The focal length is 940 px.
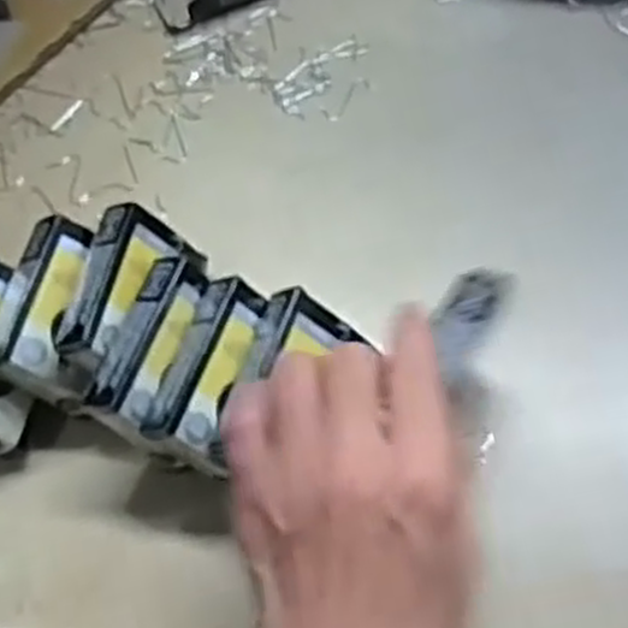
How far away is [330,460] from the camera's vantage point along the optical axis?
315 mm

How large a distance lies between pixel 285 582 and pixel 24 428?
15.9cm

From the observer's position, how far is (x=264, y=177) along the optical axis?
1.621 feet

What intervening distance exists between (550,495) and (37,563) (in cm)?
21.3

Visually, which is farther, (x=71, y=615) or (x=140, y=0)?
(x=140, y=0)

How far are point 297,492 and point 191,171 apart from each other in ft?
0.78

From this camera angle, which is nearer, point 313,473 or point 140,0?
point 313,473

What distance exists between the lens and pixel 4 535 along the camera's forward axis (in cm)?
41.8

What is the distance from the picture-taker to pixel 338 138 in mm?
498

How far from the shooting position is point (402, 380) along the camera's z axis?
33.5cm

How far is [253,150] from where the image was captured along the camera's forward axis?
50.6cm

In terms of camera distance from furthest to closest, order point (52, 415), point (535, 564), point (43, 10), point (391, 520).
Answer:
point (43, 10) → point (52, 415) → point (535, 564) → point (391, 520)

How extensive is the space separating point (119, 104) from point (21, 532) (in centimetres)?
23.6

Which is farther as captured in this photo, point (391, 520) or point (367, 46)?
point (367, 46)

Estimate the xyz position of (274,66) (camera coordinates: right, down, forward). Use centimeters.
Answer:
(-2.3, -14.3, 53.4)

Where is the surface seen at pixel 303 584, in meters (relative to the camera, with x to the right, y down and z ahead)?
(-0.003, 0.084, 0.310)

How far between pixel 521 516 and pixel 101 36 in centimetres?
36.5

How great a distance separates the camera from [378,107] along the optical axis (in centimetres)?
50.4

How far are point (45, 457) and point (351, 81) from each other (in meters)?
0.25

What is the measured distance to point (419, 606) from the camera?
30.4 cm

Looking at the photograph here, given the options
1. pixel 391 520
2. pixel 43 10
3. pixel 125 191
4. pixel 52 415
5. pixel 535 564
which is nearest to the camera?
pixel 391 520

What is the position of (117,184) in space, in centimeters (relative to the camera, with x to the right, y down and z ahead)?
(-10.3, -6.9, 50.1)

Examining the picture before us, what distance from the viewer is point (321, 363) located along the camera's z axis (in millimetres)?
336
